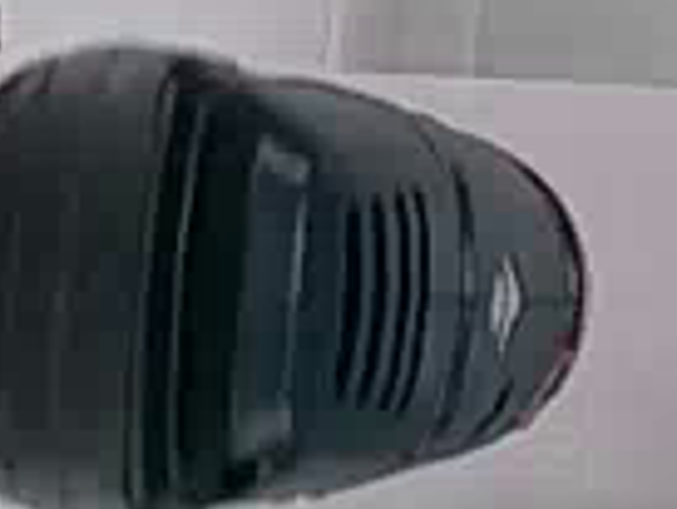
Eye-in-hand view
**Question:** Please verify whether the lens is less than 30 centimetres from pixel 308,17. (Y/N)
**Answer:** N

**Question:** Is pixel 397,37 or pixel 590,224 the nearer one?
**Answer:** pixel 590,224

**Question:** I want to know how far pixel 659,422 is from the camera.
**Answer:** ~28.2 centimetres

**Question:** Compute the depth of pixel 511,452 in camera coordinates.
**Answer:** ~28.9 centimetres

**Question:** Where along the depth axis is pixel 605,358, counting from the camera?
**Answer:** ~28.4 centimetres

